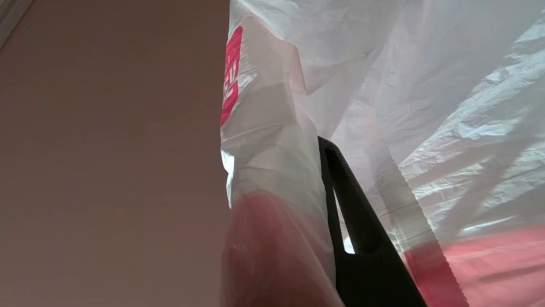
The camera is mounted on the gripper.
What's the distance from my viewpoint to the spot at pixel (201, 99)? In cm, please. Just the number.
85.6

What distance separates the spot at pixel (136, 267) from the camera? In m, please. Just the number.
0.822

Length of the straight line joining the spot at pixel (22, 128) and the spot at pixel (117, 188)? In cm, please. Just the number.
31.6

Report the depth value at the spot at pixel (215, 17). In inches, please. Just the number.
34.4

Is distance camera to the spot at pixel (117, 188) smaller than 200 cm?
yep

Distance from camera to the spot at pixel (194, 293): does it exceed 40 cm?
yep

